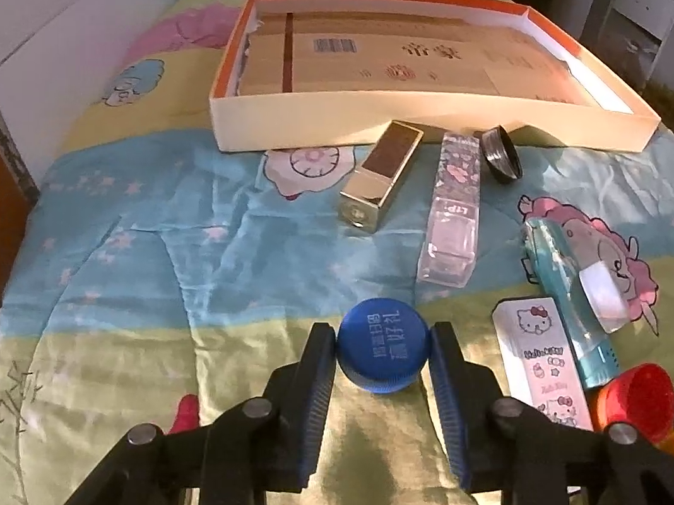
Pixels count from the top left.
### Which one's further back, the gold box at (x=382, y=175) or the blue bottle cap?
gold box

### Compared to 4 centimetres, is the gold box at (x=382, y=175) wider? Yes or no?
No.

### What's nearer the camera in this picture, the shallow orange-rimmed box at (x=426, y=121) or the cartoon quilt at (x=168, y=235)?
cartoon quilt

